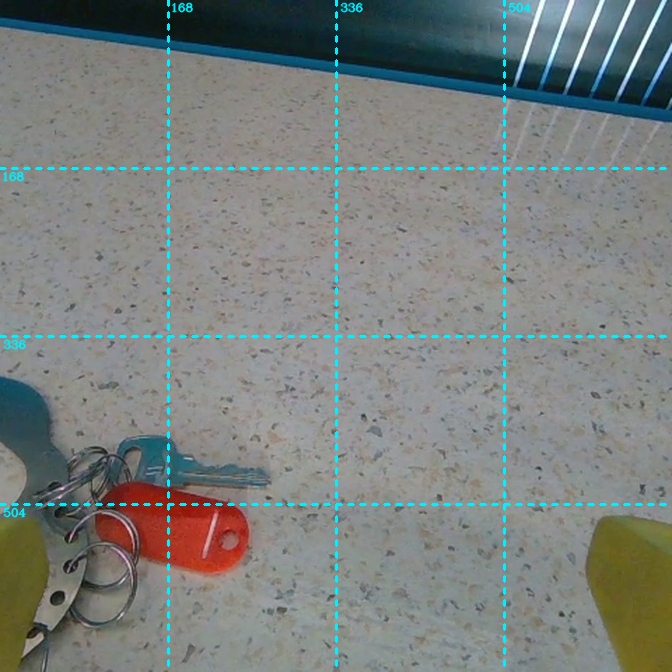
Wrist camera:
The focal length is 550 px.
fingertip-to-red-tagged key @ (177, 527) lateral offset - left 4.2 centimetres
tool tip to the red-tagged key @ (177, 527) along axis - 5.8 centimetres
